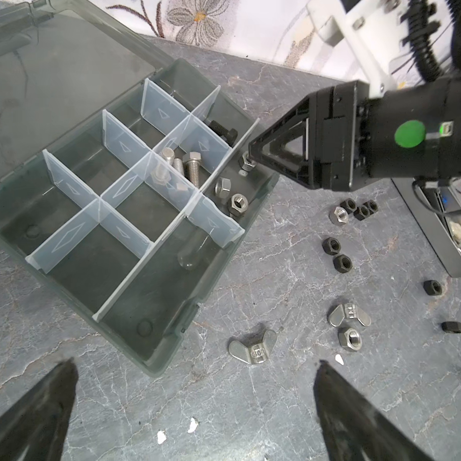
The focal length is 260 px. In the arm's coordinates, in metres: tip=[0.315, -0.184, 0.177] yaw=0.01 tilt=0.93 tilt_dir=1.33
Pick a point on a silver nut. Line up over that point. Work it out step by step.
Silver nut: pixel (349, 337)
Going straight down, the gripper lands at: (140, 364)
Error right in the picture ≈ 0.263 m
Error up in the picture ≈ 0.023 m
Picture right, in the arm's axes = (cos(yaw), sin(yaw)) = (cos(0.01), sin(0.01)) = (1.000, 0.010)
Picture up, in the arm's axes = (-sin(yaw), cos(yaw)) = (-0.010, 1.000)
Move = error right × picture right + error up × picture up = 0.263 × (1.000, 0.010) + 0.023 × (-0.010, 1.000) = (0.263, 0.026) m
New position = tip + move = (0.315, -0.184) + (0.263, 0.026) = (0.578, -0.158) m
Distance to move = √(0.263² + 0.026²) = 0.264 m
Already lined up (within 0.02 m)? 0.264 ≥ 0.02, so no
